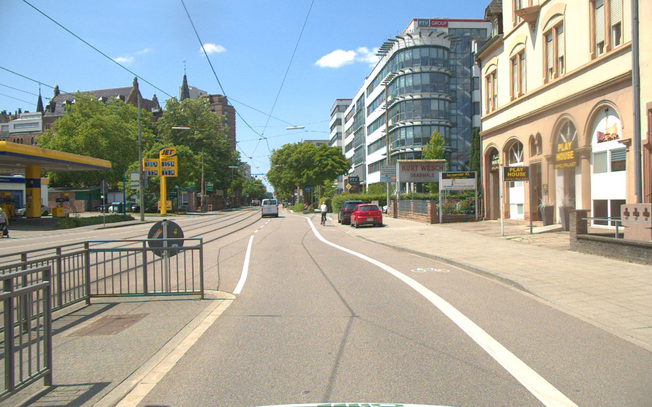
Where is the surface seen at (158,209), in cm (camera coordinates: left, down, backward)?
(2207, 107, -7007)

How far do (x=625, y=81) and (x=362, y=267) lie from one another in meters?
11.0

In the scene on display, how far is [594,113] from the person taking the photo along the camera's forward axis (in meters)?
19.4

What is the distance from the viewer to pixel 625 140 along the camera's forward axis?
57.2 feet

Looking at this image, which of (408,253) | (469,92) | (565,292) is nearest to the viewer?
(565,292)

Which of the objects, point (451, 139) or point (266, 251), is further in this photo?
point (451, 139)

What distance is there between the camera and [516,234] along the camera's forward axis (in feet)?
65.1

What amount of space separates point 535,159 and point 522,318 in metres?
19.0

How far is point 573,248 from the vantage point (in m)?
14.3

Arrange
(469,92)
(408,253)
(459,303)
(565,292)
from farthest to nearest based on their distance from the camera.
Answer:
(469,92), (408,253), (565,292), (459,303)

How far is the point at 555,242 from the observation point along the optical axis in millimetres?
16209

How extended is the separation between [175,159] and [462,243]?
54.8 m

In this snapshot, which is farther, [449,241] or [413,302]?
[449,241]

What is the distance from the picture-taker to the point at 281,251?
55.4 feet

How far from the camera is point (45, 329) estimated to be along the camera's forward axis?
4.46 m

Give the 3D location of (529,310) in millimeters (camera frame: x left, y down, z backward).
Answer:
(-2782, 1479, -7691)

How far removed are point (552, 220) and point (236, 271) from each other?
15086mm

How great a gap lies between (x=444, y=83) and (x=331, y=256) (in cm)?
5684

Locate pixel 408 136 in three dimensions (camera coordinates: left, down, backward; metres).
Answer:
(-10.38, -8.11, -73.55)

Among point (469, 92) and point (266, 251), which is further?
point (469, 92)

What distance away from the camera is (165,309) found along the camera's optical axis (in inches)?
304

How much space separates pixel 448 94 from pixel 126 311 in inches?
2515

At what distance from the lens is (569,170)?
22127 millimetres
